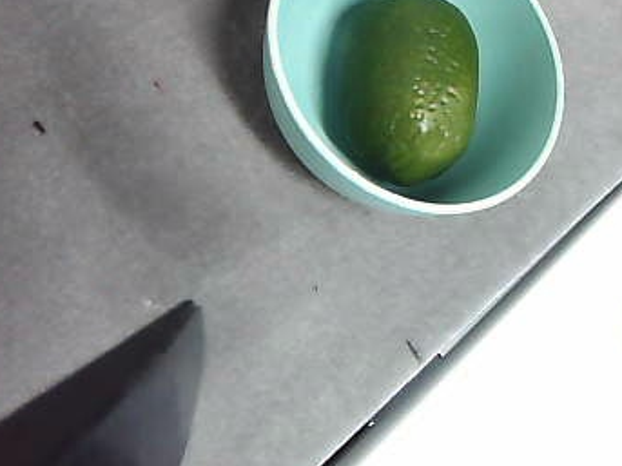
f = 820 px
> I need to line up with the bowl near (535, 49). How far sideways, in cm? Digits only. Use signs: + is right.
4.4
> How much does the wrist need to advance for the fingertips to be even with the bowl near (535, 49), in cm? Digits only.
21.7
